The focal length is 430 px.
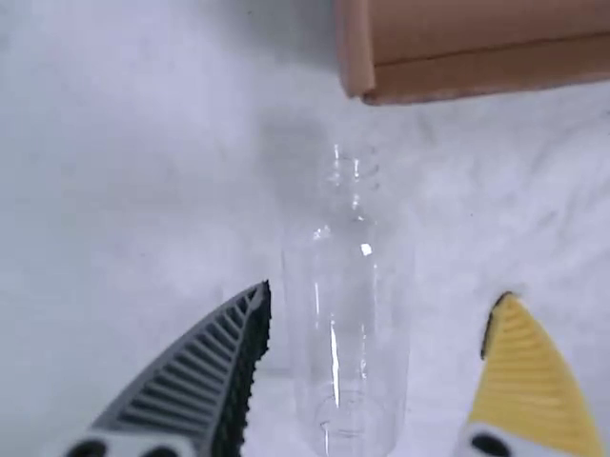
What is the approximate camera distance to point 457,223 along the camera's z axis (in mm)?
157

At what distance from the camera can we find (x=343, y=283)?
0.167 m

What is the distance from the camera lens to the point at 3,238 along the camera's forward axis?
0.158 m

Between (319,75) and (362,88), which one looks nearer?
(362,88)

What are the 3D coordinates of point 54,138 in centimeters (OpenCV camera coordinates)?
(-8.3, -3.1, 14.2)

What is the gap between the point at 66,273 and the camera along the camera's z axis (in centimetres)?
16.5

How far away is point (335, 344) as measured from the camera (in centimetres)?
17.9

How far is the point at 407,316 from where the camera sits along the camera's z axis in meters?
0.174

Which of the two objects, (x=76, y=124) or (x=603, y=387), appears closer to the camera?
(x=76, y=124)

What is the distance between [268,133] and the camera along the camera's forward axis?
14.2 centimetres

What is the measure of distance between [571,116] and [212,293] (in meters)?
0.141

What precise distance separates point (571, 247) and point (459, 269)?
4.1 centimetres

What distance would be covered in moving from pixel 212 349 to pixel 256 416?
0.371 ft

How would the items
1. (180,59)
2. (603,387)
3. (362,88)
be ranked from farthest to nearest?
(603,387), (180,59), (362,88)

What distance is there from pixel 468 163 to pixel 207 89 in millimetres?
89

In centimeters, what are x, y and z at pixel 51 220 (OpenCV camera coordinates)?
(-9.1, -0.4, 15.5)

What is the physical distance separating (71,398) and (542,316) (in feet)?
0.676

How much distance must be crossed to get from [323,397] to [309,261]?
2.72 inches

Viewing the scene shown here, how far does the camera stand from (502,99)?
13.7 centimetres

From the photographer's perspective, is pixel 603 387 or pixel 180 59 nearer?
pixel 180 59

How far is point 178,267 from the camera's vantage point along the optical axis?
0.540 feet

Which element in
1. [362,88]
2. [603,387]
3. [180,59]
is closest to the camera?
[362,88]

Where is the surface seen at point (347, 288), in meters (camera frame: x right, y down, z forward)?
(0.016, 0.023, 0.168)
